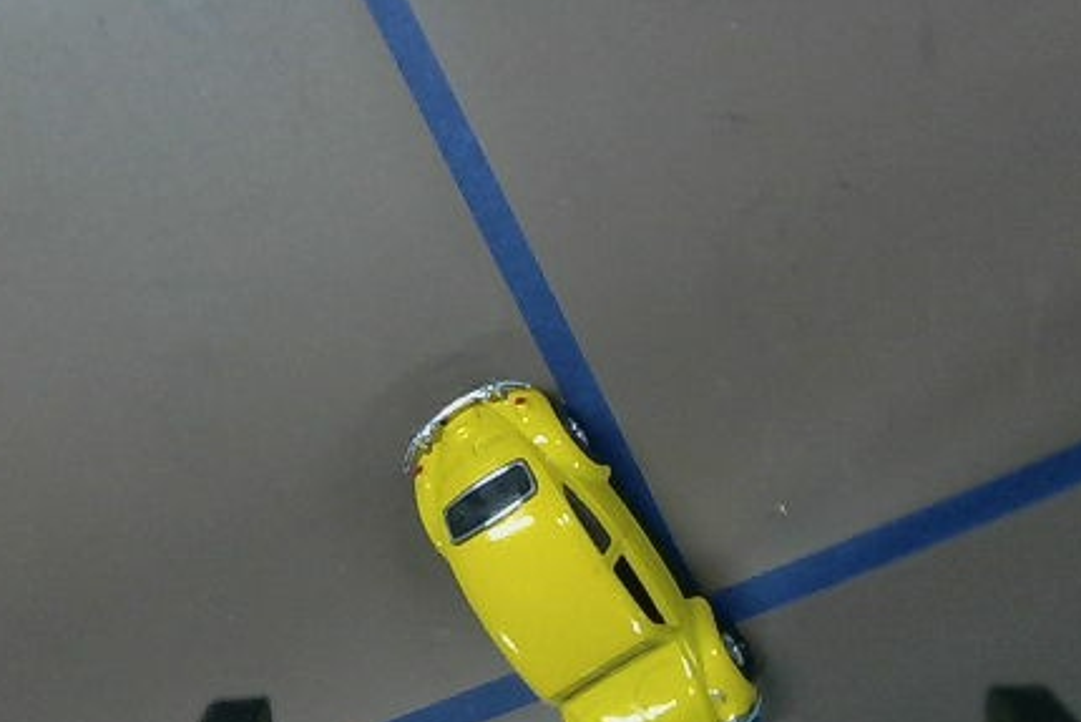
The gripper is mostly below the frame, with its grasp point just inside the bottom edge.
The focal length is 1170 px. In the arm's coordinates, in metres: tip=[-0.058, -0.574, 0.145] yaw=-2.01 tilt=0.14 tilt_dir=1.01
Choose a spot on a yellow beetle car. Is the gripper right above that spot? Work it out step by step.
Yellow beetle car: pixel (556, 562)
Spot straight below the gripper: (663, 462)
Offset right in the image ~ -0.024 m
Offset up in the image ~ -0.017 m
Image right, in the arm's axes = (cos(yaw), sin(yaw)) = (cos(-2.01), sin(-2.01)) = (-0.425, -0.905)
Image up, in the arm's axes = (-sin(yaw), cos(yaw)) = (0.905, -0.425)
Move = offset right * image right + offset up * image up = -0.024 * (-0.425, -0.905) + (-0.017) * (0.905, -0.425) = (-0.005, 0.029) m
Target = tip + move = (-0.058, -0.574) + (-0.005, 0.029) = (-0.063, -0.545) m
Length of the move = sqrt((-0.005)**2 + 0.029**2) = 0.029 m
Lined up (within 0.02 m)? 0.029 >= 0.02, so no
